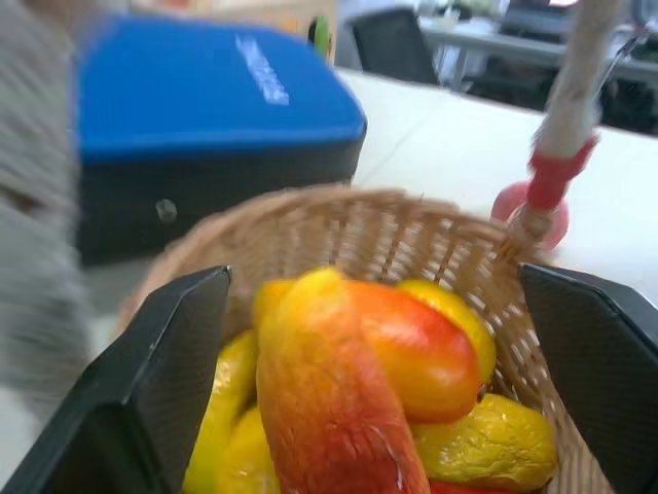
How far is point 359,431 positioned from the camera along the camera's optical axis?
10.8cm

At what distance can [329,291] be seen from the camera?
0.139 m

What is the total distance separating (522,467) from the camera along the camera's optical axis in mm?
156

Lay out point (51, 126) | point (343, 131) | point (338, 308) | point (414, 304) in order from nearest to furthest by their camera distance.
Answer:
point (51, 126), point (338, 308), point (414, 304), point (343, 131)

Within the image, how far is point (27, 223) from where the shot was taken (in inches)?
2.98

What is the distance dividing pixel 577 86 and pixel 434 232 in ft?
0.332

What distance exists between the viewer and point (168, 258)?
0.162 metres

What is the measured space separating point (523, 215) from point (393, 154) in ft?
1.099

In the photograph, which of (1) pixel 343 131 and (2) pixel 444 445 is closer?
(2) pixel 444 445

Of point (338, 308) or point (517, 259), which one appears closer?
point (338, 308)

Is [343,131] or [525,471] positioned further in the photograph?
[343,131]

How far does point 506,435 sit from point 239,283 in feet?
0.459

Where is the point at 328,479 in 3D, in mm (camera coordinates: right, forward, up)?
(0, 105, -60)

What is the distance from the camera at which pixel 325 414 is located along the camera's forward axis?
0.111 meters

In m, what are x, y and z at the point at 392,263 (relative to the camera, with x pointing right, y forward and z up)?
(0.037, 0.233, -0.009)

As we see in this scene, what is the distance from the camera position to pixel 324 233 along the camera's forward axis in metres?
0.222

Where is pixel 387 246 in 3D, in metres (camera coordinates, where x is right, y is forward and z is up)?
(0.033, 0.228, 0.001)

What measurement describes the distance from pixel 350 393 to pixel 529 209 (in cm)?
11.1

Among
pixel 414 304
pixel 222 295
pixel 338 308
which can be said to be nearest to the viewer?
pixel 222 295

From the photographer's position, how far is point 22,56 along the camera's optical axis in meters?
0.065

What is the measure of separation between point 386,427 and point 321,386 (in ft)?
0.069

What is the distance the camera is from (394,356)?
0.501ft

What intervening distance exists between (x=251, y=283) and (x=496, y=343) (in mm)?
131
